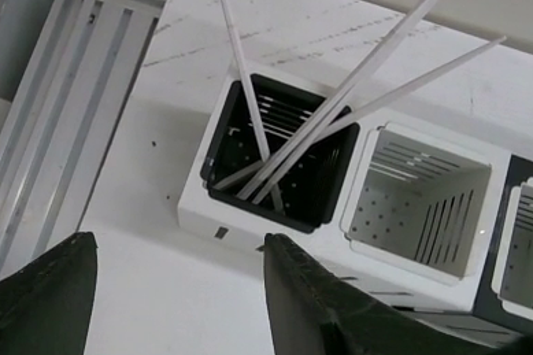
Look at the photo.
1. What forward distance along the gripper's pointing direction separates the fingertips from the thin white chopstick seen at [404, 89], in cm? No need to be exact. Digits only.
15
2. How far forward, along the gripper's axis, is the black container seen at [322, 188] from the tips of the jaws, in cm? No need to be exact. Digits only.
14
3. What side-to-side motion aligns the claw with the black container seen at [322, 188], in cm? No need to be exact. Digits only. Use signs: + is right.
9
